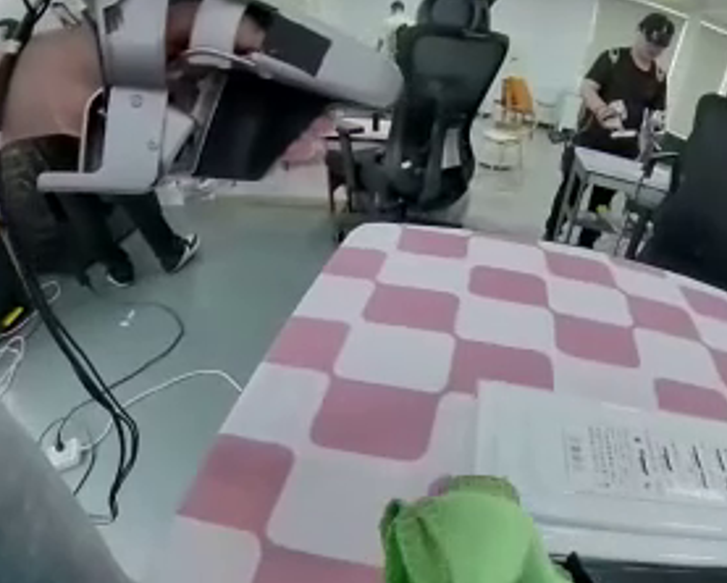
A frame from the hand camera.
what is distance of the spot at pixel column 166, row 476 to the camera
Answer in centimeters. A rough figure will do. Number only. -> 110
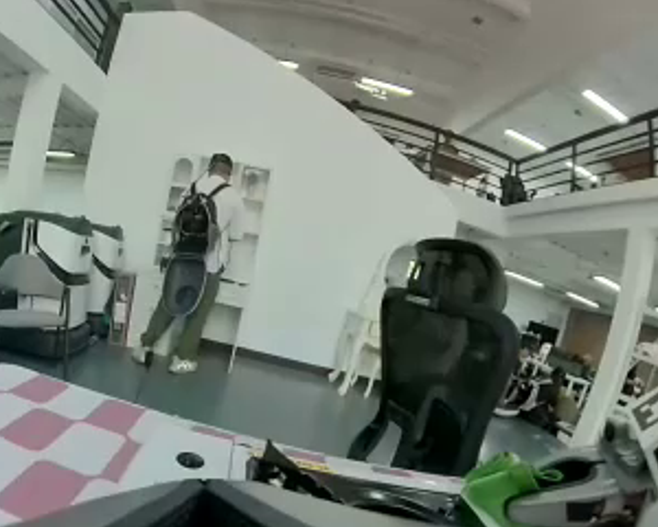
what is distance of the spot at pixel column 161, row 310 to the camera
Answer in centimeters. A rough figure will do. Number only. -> 227
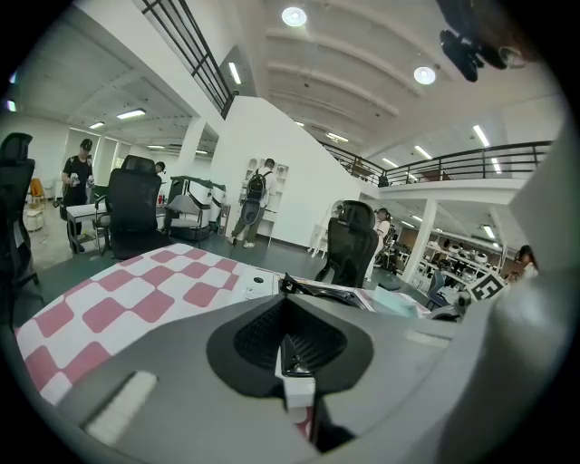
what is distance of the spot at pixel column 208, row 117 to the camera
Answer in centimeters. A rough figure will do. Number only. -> 225
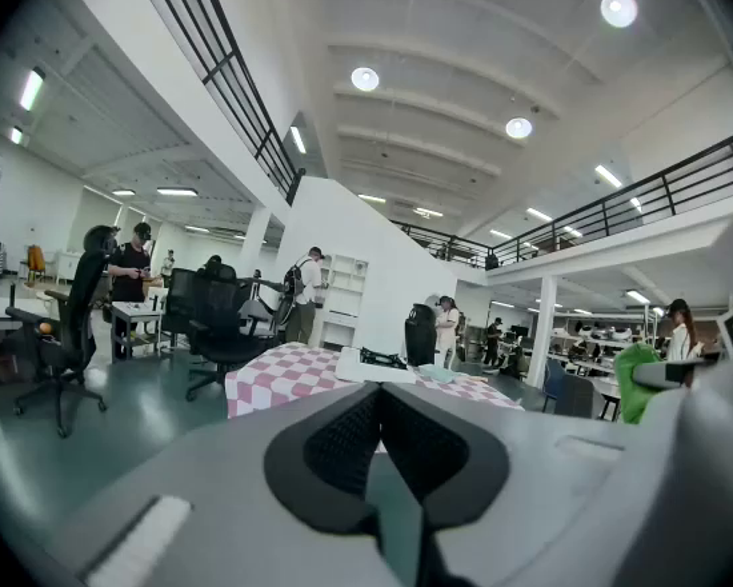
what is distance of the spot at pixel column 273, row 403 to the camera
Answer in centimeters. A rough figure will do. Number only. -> 61
